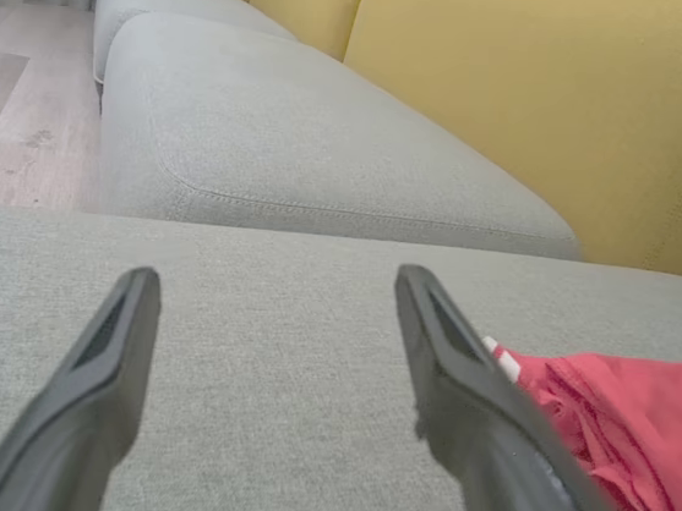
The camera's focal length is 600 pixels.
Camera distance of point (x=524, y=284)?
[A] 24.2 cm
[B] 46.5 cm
[B] 46.5 cm
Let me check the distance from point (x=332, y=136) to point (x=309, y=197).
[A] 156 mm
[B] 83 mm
[A] 156 mm
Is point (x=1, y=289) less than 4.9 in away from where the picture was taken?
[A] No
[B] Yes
[A] No
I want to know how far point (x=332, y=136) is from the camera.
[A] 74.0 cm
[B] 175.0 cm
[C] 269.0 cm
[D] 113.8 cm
[A] 74.0 cm
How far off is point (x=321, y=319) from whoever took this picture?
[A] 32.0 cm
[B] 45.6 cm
[A] 32.0 cm
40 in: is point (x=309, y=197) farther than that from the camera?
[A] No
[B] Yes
[A] No
